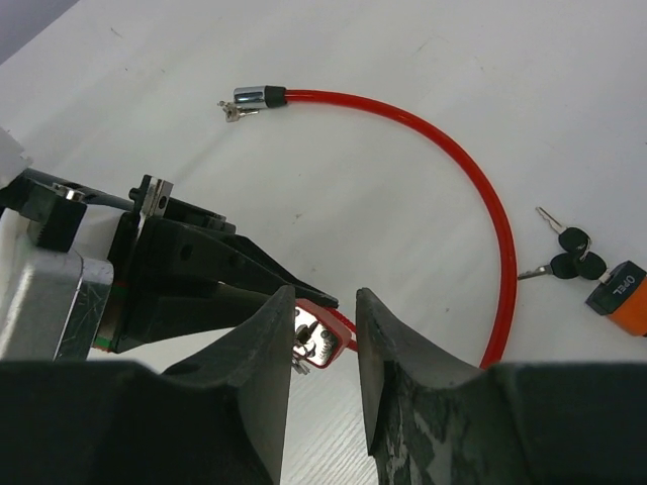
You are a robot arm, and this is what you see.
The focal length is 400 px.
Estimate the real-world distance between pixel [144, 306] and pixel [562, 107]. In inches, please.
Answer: 16.4 in
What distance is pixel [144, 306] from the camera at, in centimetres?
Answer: 16.5 cm
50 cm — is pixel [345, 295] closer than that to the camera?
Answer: yes
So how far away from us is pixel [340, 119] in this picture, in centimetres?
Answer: 44.0 cm
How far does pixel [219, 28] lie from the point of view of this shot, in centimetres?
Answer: 53.3 cm
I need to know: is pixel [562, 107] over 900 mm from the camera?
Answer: no
